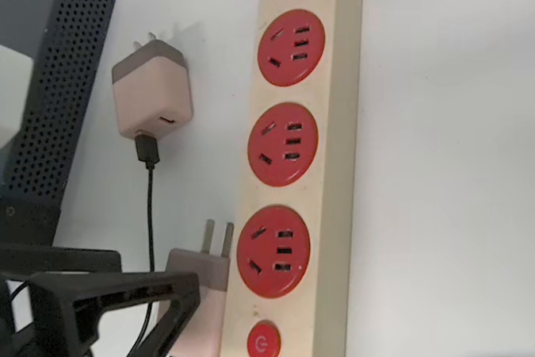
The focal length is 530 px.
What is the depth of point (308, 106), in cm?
24.1
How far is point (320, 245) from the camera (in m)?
0.220
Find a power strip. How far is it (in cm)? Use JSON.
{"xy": [286, 296], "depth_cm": 22.2}
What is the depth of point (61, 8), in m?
0.356
